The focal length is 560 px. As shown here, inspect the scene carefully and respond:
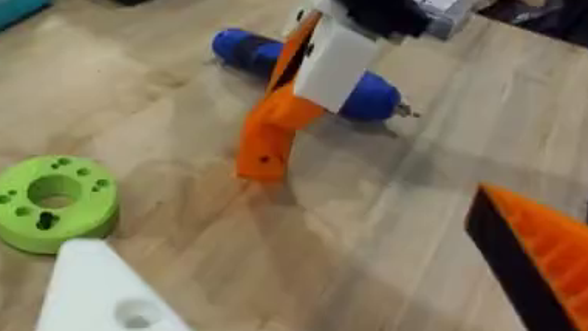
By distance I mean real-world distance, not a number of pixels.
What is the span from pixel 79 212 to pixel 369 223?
8.72 inches

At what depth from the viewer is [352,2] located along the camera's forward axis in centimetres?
35.3

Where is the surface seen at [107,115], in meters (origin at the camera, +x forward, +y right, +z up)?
(0.498, -0.170, 0.046)

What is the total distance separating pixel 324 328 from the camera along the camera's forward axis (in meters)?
0.36

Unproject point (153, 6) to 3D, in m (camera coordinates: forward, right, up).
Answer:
(0.714, -0.181, 0.205)

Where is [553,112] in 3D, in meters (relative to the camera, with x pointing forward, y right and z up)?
(0.684, 0.286, 0.059)

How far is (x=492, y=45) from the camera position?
81.7 cm

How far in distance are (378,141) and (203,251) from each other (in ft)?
0.78

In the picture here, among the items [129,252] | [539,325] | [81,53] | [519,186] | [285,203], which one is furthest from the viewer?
[81,53]

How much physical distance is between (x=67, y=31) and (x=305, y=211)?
364mm

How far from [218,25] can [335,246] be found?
0.39 m

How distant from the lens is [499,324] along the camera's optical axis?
40.0 cm

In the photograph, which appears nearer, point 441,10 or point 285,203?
point 285,203

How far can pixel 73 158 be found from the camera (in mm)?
407

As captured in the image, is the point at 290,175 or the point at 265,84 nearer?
the point at 290,175

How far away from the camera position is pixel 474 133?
0.61 meters

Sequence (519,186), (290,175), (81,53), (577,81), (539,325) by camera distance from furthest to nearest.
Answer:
(577,81) > (81,53) > (519,186) > (290,175) > (539,325)

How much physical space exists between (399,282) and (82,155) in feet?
0.87

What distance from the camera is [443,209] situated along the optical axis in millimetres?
491

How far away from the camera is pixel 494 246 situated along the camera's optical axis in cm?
16.5

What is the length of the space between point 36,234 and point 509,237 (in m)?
0.29

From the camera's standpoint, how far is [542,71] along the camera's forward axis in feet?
2.55

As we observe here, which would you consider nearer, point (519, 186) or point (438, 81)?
point (519, 186)
